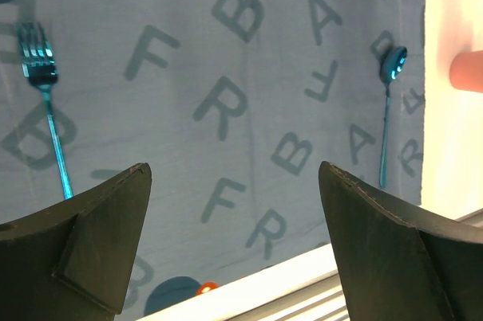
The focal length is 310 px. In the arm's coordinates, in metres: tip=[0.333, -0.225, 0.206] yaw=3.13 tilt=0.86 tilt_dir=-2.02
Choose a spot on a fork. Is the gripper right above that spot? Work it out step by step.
Fork: pixel (38, 64)
Where the gripper would land: (155, 131)
Error right in the picture ≈ -0.098 m
Error up in the picture ≈ 0.063 m
Picture right, in the arm's axes = (cos(yaw), sin(yaw)) = (cos(3.13), sin(3.13)) = (-1.000, 0.012)
Picture up, in the arm's axes = (-sin(yaw), cos(yaw)) = (-0.012, -1.000)
Move = error right × picture right + error up × picture up = -0.098 × (-1.000, 0.012) + 0.063 × (-0.012, -1.000) = (0.097, -0.064) m
New position = tip + move = (0.333, -0.225) + (0.097, -0.064) = (0.430, -0.289) m
Length of the move = √(0.097² + (-0.064)²) = 0.116 m
Lined up (within 0.02 m)? 0.116 ≥ 0.02, so no
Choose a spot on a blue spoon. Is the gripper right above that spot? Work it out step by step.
Blue spoon: pixel (393, 64)
Where the gripper would land: (155, 131)
Error right in the picture ≈ 0.317 m
Error up in the picture ≈ 0.076 m
Picture right, in the arm's axes = (cos(yaw), sin(yaw)) = (cos(3.13), sin(3.13)) = (-1.000, 0.012)
Picture up, in the arm's axes = (-sin(yaw), cos(yaw)) = (-0.012, -1.000)
Move = error right × picture right + error up × picture up = 0.317 × (-1.000, 0.012) + 0.076 × (-0.012, -1.000) = (-0.318, -0.072) m
New position = tip + move = (0.333, -0.225) + (-0.318, -0.072) = (0.015, -0.297) m
Length of the move = √((-0.318)² + (-0.072)²) = 0.326 m
Lined up (within 0.02 m)? 0.326 ≥ 0.02, so no
